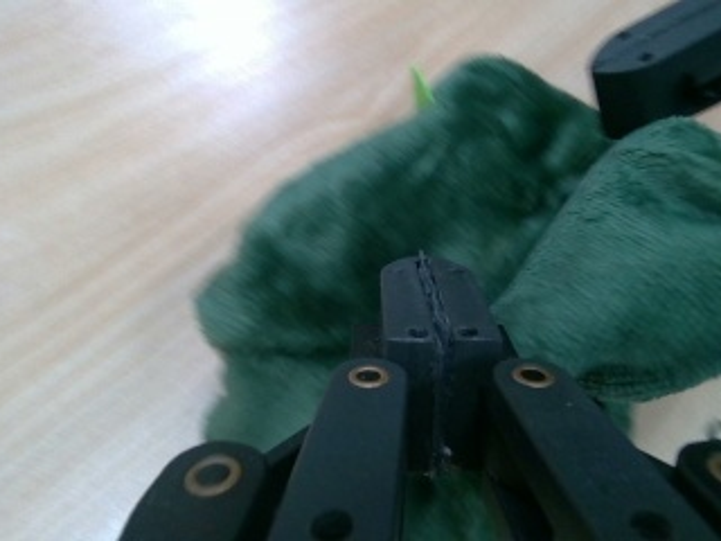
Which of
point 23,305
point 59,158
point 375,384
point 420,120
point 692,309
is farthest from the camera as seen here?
point 59,158

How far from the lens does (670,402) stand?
0.592ft

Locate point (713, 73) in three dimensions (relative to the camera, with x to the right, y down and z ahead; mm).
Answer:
(86, -48, 116)

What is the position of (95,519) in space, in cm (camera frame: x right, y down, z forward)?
(-8.1, 7.6, 15.0)

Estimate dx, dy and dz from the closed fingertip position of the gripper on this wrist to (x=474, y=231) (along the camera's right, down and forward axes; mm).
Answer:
(24, -20, 38)

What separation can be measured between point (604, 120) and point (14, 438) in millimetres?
204

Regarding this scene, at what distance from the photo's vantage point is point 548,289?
0.349ft

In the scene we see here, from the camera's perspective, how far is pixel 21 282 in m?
0.184

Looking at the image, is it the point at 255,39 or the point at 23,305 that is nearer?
the point at 23,305

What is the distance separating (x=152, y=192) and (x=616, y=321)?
182 millimetres

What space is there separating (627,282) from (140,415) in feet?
0.504

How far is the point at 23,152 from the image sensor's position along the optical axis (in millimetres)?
212

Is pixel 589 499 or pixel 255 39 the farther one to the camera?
pixel 255 39

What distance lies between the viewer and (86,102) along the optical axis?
22.9cm

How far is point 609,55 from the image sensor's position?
0.426ft

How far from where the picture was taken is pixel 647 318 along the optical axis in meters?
0.115

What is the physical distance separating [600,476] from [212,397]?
143 mm

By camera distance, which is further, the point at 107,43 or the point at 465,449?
the point at 107,43

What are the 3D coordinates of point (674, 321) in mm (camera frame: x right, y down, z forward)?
(75, 12, 115)

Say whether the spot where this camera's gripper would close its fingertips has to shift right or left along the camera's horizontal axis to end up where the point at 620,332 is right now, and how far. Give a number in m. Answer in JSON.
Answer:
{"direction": "right", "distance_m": 0.043}

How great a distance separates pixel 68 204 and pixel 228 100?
86mm

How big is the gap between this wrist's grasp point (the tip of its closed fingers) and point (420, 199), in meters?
0.044

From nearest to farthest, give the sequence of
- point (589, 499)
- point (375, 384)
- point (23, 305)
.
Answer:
point (589, 499), point (375, 384), point (23, 305)

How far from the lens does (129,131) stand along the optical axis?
0.223 metres

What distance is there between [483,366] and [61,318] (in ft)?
0.537

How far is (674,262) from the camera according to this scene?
4.61 inches

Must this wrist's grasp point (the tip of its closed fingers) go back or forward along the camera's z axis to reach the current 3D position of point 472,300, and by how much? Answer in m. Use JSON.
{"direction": "back", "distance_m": 0.028}
